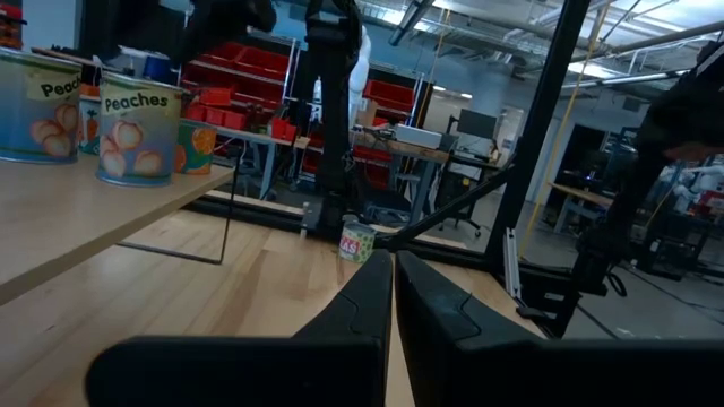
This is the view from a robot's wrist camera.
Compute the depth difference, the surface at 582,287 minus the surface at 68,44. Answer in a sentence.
I'd say -2.65 m.
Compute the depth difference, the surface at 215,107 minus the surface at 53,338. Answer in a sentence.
I'd say 2.68 m.
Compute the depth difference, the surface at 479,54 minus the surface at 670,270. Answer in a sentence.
I'd say 0.69 m.
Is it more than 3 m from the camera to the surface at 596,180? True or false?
true
